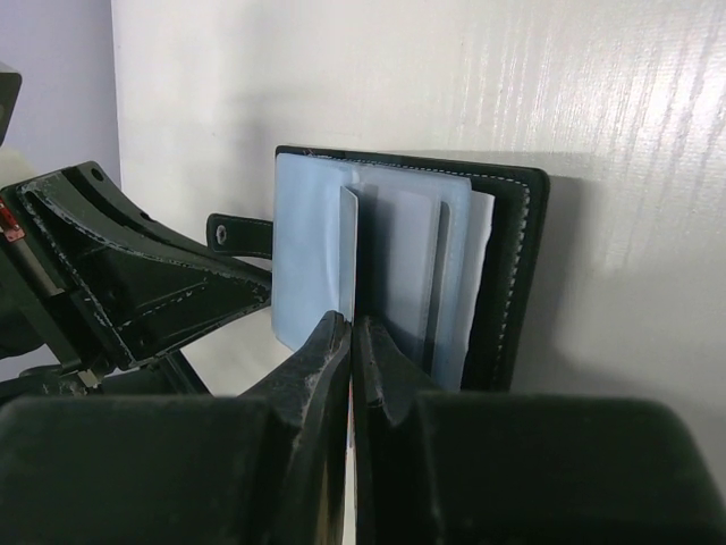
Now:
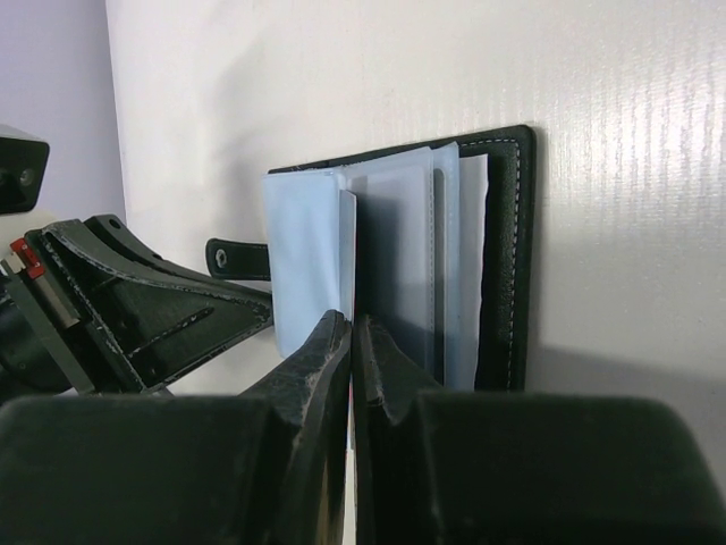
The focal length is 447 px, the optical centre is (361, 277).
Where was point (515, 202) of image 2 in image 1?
moved
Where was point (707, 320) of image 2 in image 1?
out of view
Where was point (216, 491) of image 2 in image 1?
on the gripper
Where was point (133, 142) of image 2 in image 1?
[131, 40]
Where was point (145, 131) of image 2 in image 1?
[146, 32]
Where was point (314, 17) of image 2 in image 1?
out of view
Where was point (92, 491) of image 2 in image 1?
on the gripper
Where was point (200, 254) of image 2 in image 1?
[199, 198]
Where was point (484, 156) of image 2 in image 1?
moved
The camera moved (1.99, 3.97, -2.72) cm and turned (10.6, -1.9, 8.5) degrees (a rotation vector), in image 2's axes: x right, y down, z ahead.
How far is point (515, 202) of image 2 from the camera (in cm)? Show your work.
In image 1: it moved, so can't triangulate
Depth ≈ 11.7 cm
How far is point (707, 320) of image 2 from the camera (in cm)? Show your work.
In image 1: out of view, so can't triangulate
Depth ≈ 9.2 cm
